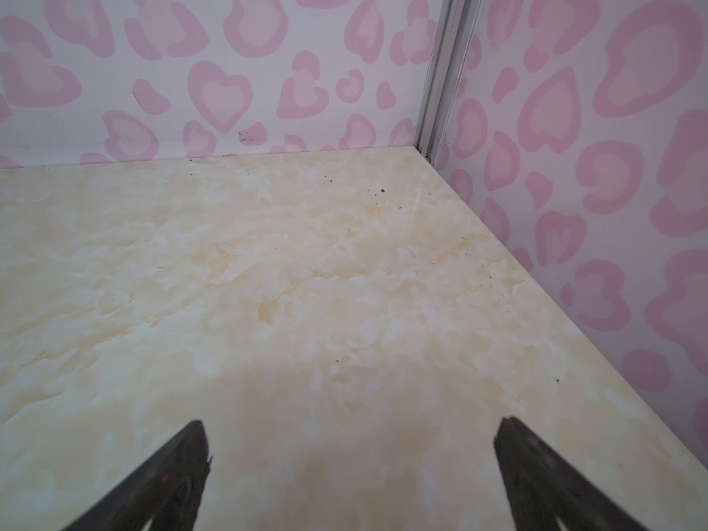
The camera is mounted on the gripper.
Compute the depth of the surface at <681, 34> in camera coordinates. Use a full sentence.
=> The distance from the camera to the surface at <681, 34> is 211 mm.
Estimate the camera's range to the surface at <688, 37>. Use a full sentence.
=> Relative to the camera, the surface at <688, 37> sits at a depth of 208 mm.
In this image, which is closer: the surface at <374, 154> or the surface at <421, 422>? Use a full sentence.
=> Checking the surface at <374, 154> against the surface at <421, 422>, the one with less depth is the surface at <421, 422>.
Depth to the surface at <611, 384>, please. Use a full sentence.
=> The surface at <611, 384> is at a depth of 214 mm.
